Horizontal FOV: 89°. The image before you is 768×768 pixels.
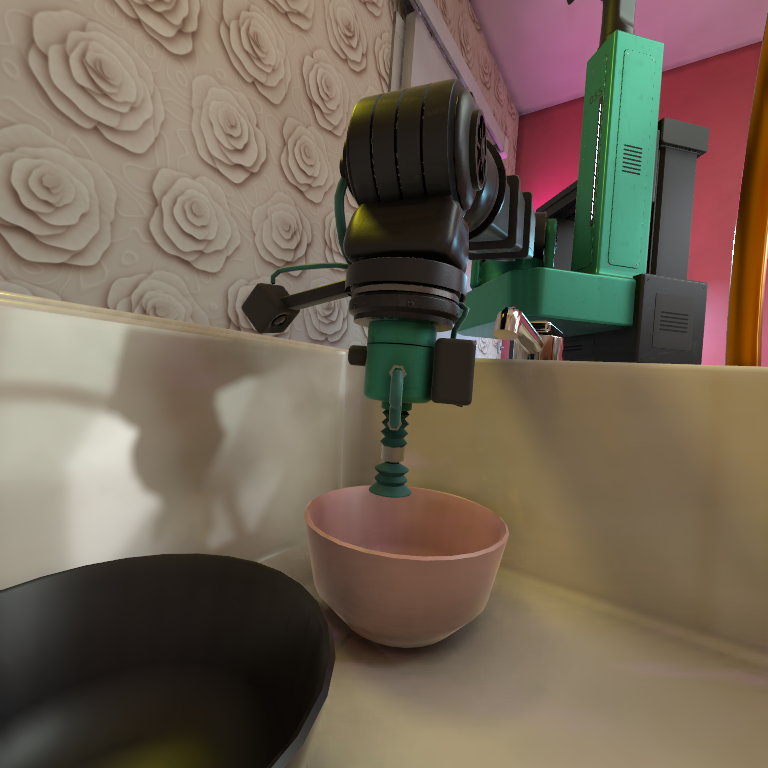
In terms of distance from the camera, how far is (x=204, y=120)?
0.80m

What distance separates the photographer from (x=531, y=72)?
2184 mm

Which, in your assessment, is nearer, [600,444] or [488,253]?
[600,444]

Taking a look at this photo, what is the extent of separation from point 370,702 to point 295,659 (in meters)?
0.05

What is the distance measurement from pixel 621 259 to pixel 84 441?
84.7 centimetres

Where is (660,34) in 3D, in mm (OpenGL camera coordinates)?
(1357, 1716, -1901)

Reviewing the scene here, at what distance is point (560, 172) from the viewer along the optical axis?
2388 millimetres

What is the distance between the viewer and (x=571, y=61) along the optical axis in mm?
2093

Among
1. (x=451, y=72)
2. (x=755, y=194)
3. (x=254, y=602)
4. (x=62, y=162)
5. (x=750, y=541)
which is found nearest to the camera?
(x=254, y=602)

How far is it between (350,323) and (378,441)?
926 mm

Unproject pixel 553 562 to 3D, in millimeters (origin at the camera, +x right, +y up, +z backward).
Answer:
(114, -120, -261)

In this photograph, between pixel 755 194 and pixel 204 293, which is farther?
pixel 204 293

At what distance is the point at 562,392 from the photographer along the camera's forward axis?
280 millimetres

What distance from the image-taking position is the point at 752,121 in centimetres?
24.7

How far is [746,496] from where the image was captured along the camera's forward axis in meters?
0.22

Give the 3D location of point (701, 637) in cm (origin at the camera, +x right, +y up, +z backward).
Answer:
(17.5, -13.9, -21.3)

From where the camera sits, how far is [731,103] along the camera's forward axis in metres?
1.95

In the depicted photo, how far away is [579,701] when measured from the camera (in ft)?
0.55

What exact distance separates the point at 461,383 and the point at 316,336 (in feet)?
3.11

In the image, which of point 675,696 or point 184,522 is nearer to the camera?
point 675,696

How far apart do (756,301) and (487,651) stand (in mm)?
279

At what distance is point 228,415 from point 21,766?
0.557 feet

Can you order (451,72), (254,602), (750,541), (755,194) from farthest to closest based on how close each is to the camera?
(451,72)
(755,194)
(750,541)
(254,602)
